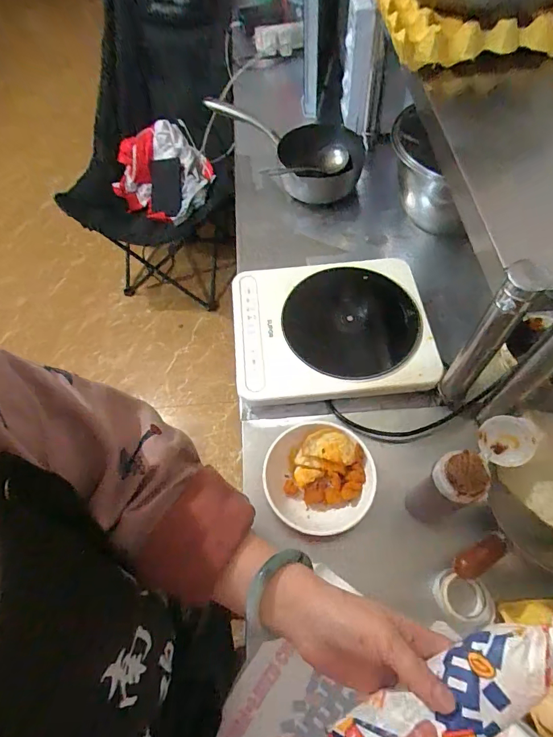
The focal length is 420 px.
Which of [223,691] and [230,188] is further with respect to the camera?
[230,188]

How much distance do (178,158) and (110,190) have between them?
10.05 inches

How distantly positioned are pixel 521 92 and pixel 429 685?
2.614 ft

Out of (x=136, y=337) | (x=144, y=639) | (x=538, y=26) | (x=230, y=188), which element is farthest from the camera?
(x=136, y=337)

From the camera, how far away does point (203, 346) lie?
4.896 ft

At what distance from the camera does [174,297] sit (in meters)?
1.599

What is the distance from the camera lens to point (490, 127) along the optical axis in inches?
28.19

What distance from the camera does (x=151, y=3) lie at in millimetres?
1343

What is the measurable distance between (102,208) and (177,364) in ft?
1.923

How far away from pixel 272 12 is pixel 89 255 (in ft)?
3.666

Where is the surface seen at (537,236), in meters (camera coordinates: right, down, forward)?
(0.565, -0.285, 0.899)

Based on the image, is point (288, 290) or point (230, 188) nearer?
point (288, 290)

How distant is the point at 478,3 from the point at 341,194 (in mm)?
345

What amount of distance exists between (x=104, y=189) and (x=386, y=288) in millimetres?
1150

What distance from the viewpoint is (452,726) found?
0.847 feet

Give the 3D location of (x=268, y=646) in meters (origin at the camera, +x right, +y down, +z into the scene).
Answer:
(-0.010, 0.322, 0.483)

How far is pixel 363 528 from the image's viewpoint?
58.2 centimetres

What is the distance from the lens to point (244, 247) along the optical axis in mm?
794

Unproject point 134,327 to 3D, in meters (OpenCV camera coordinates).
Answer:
(-0.541, -0.155, 1.587)

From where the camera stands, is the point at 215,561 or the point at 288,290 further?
the point at 288,290

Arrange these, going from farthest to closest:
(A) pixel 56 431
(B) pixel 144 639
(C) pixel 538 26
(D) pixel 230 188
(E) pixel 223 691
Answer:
1. (D) pixel 230 188
2. (C) pixel 538 26
3. (E) pixel 223 691
4. (B) pixel 144 639
5. (A) pixel 56 431

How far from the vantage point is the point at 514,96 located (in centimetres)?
65.6

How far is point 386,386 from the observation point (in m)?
0.614
